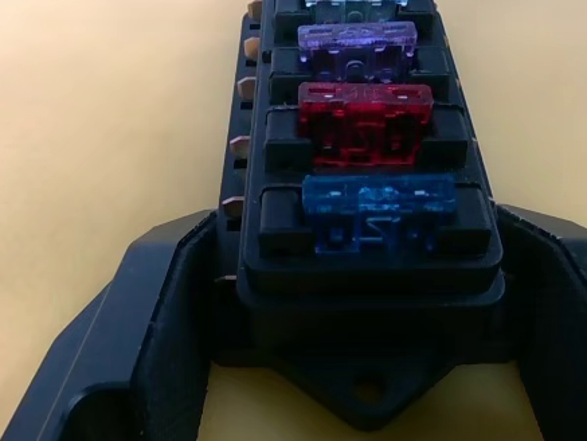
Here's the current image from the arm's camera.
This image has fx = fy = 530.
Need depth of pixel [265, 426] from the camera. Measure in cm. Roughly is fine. 9 centimeters
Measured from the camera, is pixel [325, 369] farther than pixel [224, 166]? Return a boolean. false
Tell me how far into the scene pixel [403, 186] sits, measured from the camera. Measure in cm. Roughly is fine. 7 centimeters
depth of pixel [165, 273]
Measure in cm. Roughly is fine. 7 centimeters
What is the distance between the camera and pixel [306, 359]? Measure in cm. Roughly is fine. 8 centimeters
